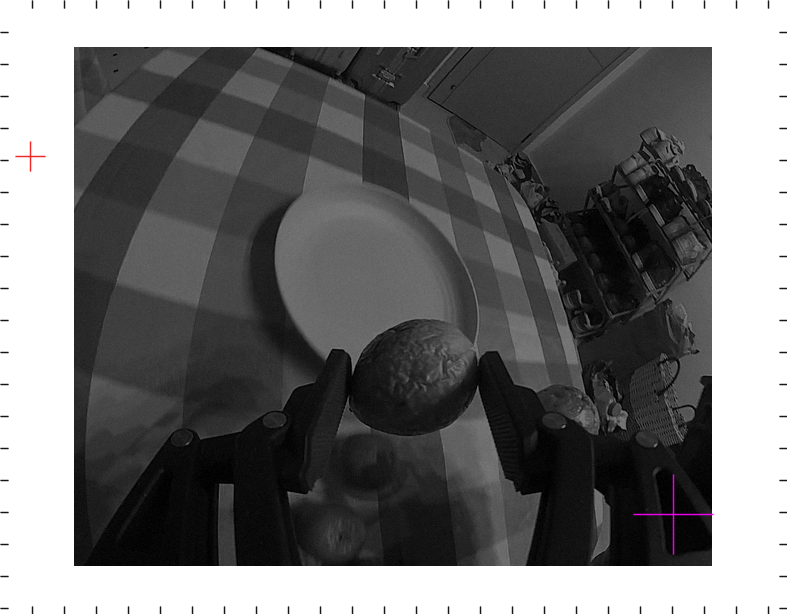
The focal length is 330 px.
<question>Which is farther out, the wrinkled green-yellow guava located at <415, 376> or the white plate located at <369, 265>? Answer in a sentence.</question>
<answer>Between the wrinkled green-yellow guava located at <415, 376> and the white plate located at <369, 265>, the more distant from the lens is the white plate.</answer>
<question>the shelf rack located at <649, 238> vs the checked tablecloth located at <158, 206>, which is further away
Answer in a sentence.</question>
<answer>Checking the shelf rack located at <649, 238> against the checked tablecloth located at <158, 206>, the farther from the camera turns out to be the shelf rack.</answer>
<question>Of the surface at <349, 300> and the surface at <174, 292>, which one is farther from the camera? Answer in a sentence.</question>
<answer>Of the surface at <174, 292> and the surface at <349, 300>, the camera is farther from the surface at <349, 300>.</answer>
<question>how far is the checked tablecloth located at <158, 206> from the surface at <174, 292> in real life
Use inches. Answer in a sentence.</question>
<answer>The distance of the surface at <174, 292> from the checked tablecloth located at <158, 206> is about 3.0 in.</answer>
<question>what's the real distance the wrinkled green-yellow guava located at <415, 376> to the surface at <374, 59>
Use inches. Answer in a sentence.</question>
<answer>The segment joining the wrinkled green-yellow guava located at <415, 376> and the surface at <374, 59> has a length of 60.6 in.</answer>
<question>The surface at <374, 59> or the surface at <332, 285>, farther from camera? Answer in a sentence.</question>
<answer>Out of the surface at <374, 59> and the surface at <332, 285>, the one further from the camera is the surface at <374, 59>.</answer>
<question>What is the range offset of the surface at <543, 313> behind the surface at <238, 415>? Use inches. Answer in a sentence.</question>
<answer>The surface at <543, 313> sits deeper in the scene than the surface at <238, 415>, by 10.4 in.</answer>
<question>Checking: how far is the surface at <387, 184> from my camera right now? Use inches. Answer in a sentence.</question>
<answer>The camera sees the surface at <387, 184> at a depth of 14.5 in.</answer>
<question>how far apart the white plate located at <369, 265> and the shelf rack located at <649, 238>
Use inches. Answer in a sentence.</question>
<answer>The segment joining the white plate located at <369, 265> and the shelf rack located at <649, 238> has a length of 63.3 in.</answer>
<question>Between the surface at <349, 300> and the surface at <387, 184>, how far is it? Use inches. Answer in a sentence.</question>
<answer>Going straight from the surface at <387, 184> to the surface at <349, 300> covers 6.9 in.</answer>
